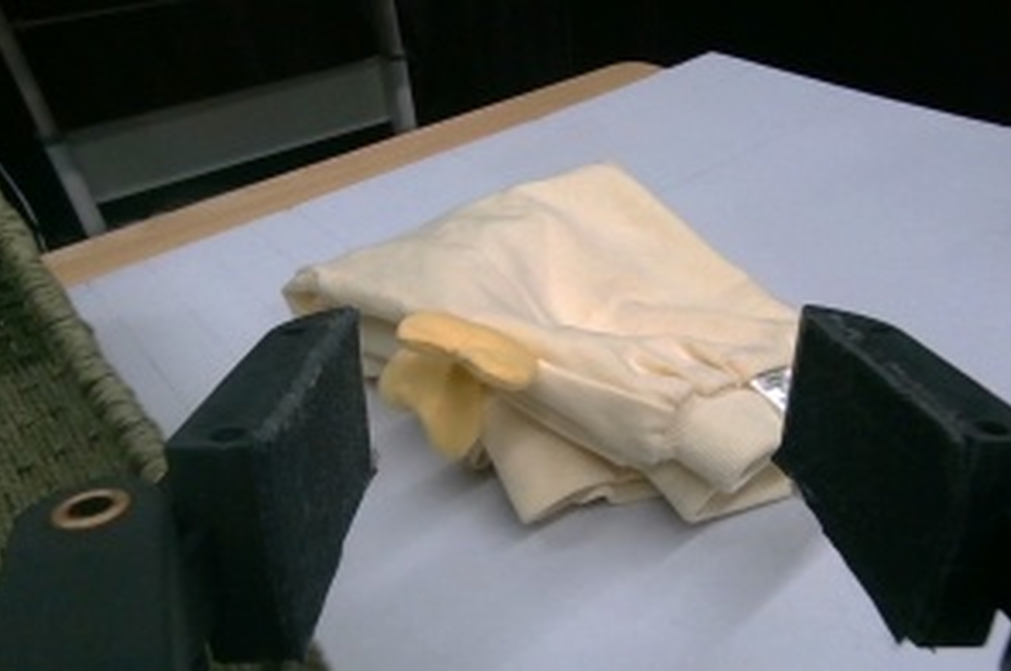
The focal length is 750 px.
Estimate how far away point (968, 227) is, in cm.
40.0
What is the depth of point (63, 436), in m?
0.293
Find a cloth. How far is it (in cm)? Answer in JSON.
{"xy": [570, 333], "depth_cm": 24.3}
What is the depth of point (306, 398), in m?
0.086
